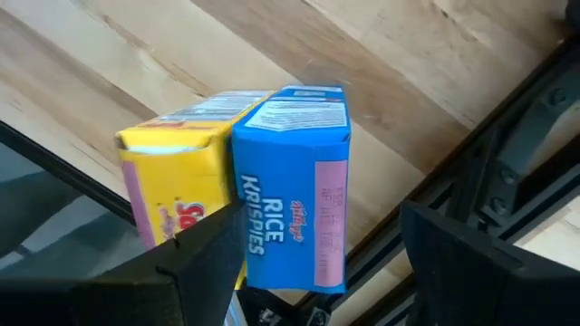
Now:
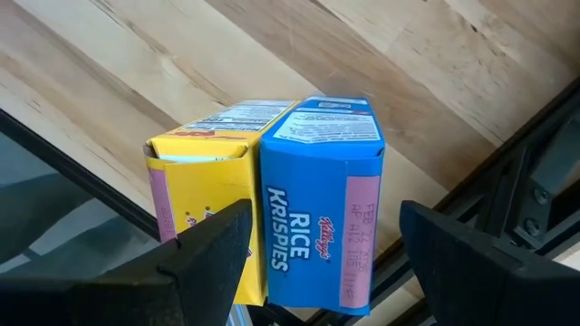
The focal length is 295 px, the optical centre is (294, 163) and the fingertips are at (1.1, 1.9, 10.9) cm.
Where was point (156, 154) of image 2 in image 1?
[125, 146]
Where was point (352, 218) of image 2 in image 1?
[322, 202]
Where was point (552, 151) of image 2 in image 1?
[519, 133]
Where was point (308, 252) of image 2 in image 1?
[282, 235]
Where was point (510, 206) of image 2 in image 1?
[479, 186]
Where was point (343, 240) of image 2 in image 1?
[314, 223]
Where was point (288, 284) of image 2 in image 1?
[265, 267]
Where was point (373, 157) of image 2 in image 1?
[340, 142]
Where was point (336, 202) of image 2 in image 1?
[306, 186]
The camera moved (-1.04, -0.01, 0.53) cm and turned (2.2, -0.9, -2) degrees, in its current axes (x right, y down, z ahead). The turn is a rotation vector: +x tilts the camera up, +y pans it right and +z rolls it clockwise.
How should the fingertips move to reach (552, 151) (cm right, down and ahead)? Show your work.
Match in image 1: (519, 133)
Lens distortion: small
With the camera's turn undone = (519, 133) rotated by (-2.2, 0.9, 2) degrees = (527, 152)
Shift in x = 527 - 552 = -25 px
Pixels from centre = 527 - 294 = 233 px
Depth = (focal length * move right - pixels from centre * move ahead) / shift = (295 * (-1.04) - 233 * 0.53) / (-25) = (-306.8 - 123.49) / (-25) = -430.29 / (-25) = 17.2 cm
Right of the camera ≈ 15.3 cm
Down from the camera ≈ -0.7 cm
Offset = (right, down, depth) - fingertips = (15.3, -0.7, 17.2) - (1.1, 1.9, 10.9) = (14.2, -2.6, 6.3) cm
Between the fingers? no
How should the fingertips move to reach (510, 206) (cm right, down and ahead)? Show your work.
Match in image 1: (479, 186)
Lens distortion: small
With the camera's turn undone = (479, 186) rotated by (-2.2, 0.9, 2) degrees = (485, 204)
Shift in x = 485 - 510 = -25 px
Pixels from centre = 485 - 294 = 191 px
Depth = (focal length * move right - pixels from centre * move ahead) / shift = (295 * (-1.04) - 191 * 0.53) / (-25) = (-306.8 - 101.23) / (-25) = -408.03 / (-25) = 16.3 cm
Right of the camera ≈ 12.1 cm
Down from the camera ≈ 2.4 cm
Offset = (right, down, depth) - fingertips = (12.1, 2.4, 16.3) - (1.1, 1.9, 10.9) = (11.0, 0.5, 5.4) cm
Between the fingers? no
